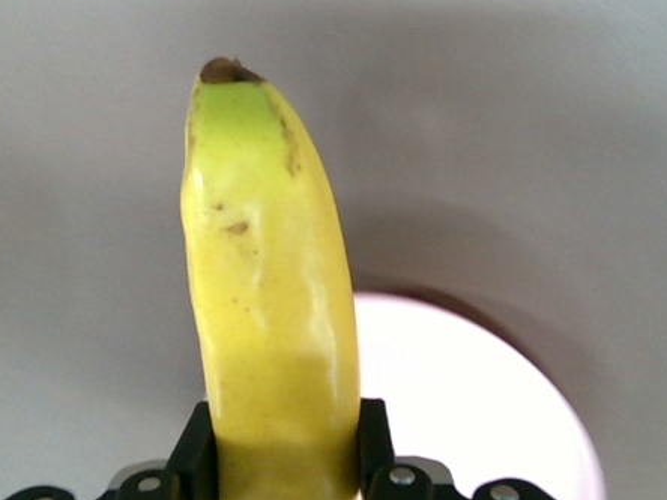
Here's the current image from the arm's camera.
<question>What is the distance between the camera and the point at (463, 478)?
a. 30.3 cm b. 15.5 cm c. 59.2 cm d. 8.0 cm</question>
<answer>a</answer>
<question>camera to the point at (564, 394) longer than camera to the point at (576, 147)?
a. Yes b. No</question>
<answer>a</answer>
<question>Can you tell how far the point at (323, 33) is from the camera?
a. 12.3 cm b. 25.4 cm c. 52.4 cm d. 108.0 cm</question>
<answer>b</answer>
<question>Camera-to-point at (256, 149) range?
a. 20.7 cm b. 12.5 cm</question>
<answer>b</answer>
